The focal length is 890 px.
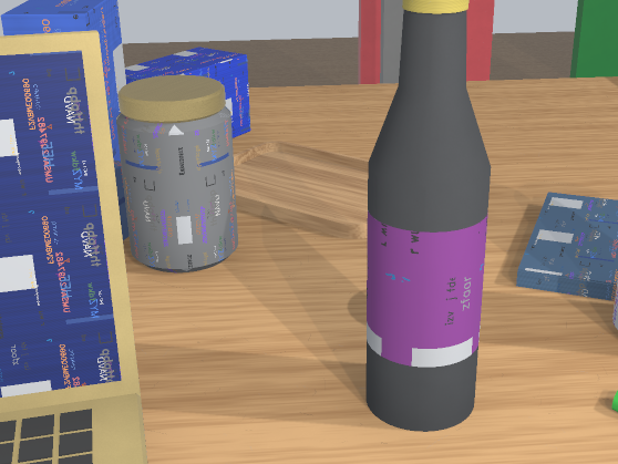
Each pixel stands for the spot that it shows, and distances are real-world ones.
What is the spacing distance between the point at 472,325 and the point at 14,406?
243mm

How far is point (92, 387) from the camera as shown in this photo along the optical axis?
47.9cm

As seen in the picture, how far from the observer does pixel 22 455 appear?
0.437 meters

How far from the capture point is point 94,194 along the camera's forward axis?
45.6 centimetres

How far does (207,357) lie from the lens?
1.770 ft

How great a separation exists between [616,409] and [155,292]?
0.308m

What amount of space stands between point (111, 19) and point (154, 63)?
12.7 cm

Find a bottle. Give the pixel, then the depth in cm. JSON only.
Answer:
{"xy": [426, 218], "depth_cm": 41.8}

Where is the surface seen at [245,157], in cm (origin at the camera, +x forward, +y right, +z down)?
(84.4, -6.0, -7.0)

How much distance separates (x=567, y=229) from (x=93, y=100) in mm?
378

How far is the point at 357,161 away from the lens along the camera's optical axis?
0.819m

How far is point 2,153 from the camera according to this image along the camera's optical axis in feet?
1.451

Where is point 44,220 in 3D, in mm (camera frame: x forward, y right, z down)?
(454, -133, -6)

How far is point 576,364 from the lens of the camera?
0.523 meters

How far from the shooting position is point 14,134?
0.442 m
